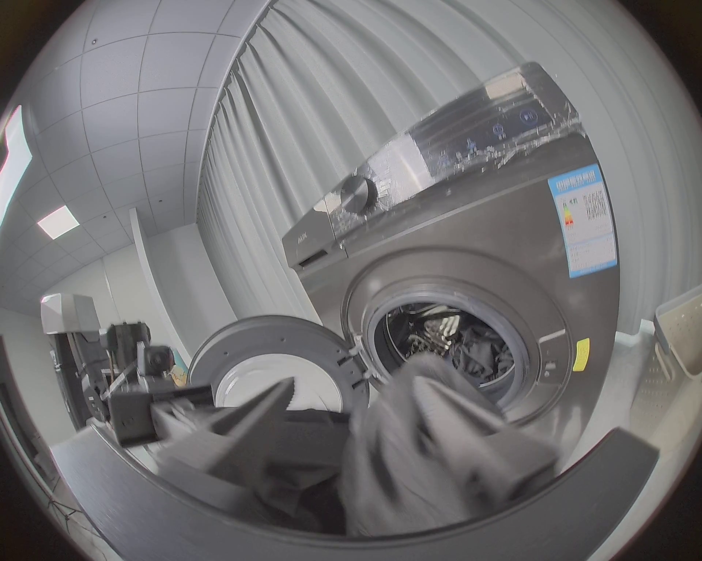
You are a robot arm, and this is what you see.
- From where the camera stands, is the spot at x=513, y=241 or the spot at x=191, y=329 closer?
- the spot at x=513, y=241
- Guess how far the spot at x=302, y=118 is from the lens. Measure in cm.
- 84.9 cm
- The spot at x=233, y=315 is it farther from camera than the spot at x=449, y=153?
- yes
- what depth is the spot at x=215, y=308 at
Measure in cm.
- 309.8 cm
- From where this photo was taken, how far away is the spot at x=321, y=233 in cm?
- 35.8 cm
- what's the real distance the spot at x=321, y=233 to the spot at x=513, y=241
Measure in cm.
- 30.8 cm
